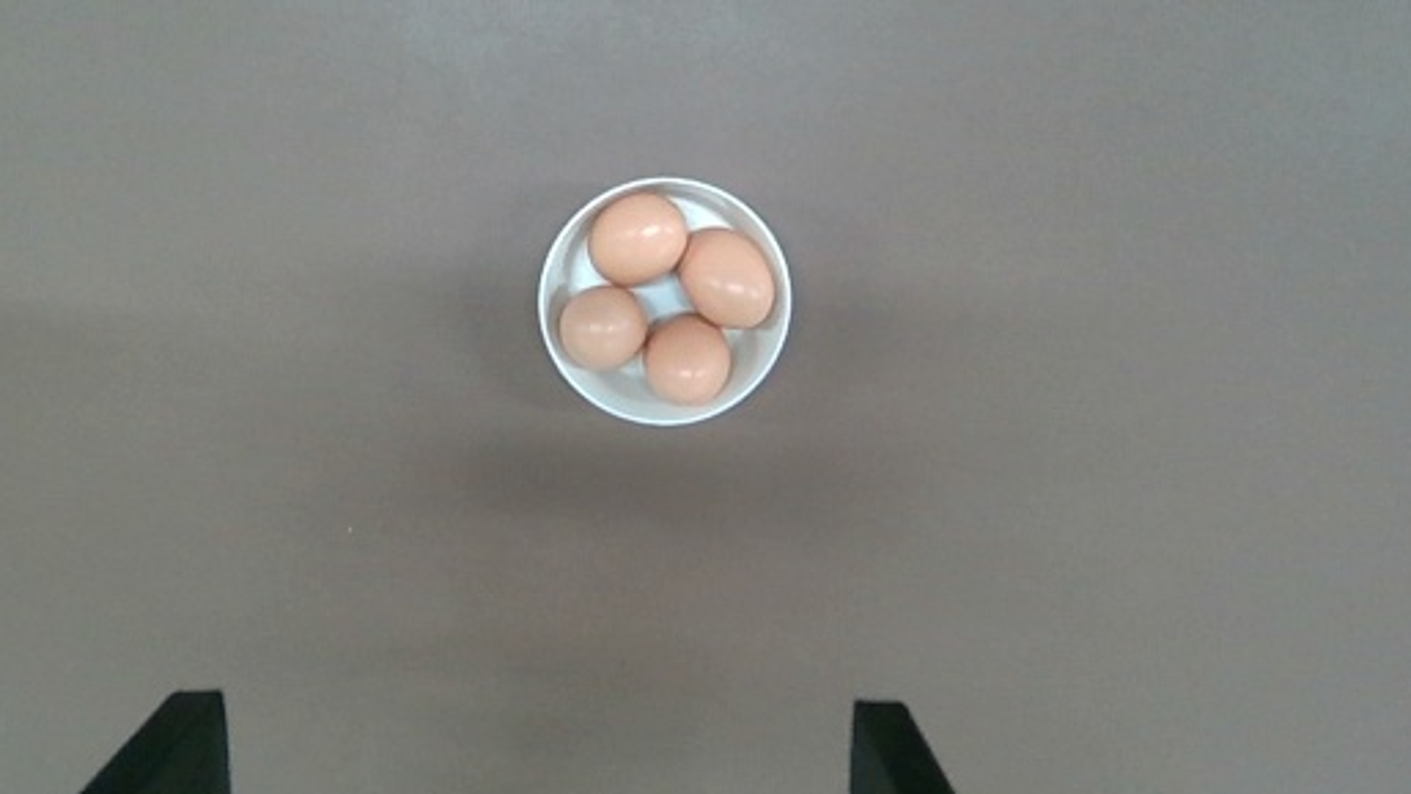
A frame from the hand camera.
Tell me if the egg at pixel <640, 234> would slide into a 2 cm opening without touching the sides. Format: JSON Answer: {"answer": false}
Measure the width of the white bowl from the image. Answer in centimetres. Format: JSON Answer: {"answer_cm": 12.0}
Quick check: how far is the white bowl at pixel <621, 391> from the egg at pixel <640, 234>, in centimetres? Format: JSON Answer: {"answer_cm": 7.8}
